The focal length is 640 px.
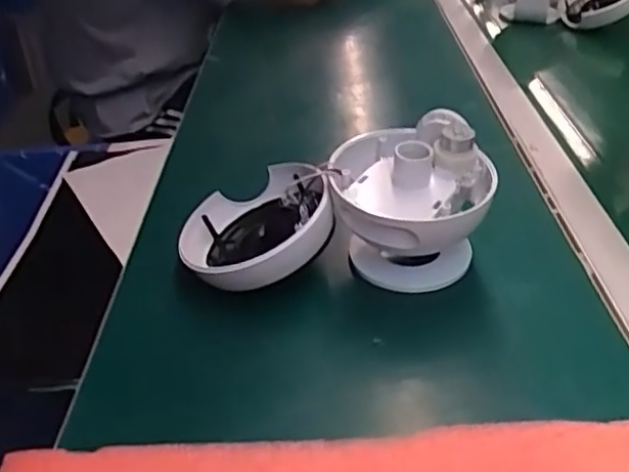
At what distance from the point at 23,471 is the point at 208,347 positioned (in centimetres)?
13.9

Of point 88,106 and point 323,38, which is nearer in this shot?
point 323,38

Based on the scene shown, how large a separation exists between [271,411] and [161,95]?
81.4cm

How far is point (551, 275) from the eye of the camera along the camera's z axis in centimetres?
48.1

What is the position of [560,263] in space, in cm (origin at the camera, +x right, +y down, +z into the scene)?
(18.8, 2.1, 48.2)

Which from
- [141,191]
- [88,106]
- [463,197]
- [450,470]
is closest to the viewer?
[450,470]

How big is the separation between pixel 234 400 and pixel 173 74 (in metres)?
0.82

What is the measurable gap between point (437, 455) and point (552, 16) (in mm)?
765

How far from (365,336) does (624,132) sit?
0.73 meters

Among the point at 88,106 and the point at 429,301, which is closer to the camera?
the point at 429,301

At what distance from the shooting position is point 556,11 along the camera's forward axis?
903 mm

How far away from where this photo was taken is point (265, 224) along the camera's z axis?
1.673 feet

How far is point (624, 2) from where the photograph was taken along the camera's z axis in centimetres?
86.4

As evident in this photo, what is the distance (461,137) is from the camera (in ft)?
1.46

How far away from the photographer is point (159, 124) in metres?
1.15

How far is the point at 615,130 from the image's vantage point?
0.97 metres

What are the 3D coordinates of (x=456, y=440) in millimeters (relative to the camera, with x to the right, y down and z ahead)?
(76, 109, 342)

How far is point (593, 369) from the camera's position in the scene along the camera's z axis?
463 mm

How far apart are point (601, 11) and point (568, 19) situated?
50mm

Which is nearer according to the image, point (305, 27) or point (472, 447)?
point (472, 447)

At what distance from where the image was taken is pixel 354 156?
1.552 feet

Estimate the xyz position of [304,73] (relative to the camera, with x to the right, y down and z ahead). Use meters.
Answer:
(-0.015, -0.234, 0.919)

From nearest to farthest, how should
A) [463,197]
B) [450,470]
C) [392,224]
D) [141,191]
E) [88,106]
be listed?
1. [450,470]
2. [392,224]
3. [463,197]
4. [141,191]
5. [88,106]
